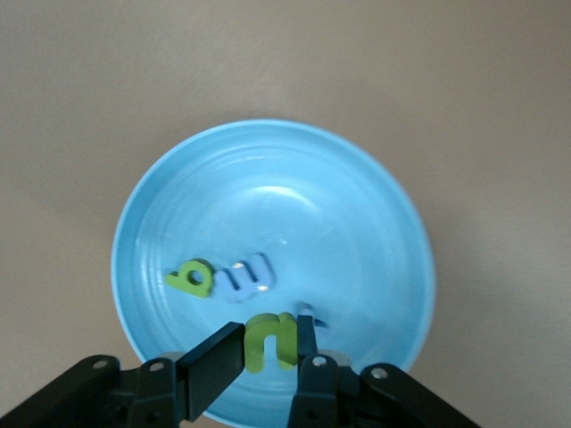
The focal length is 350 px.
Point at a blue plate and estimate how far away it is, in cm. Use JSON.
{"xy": [284, 191], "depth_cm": 22.6}
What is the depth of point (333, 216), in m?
0.224
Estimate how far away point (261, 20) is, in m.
0.216
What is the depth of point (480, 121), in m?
0.210
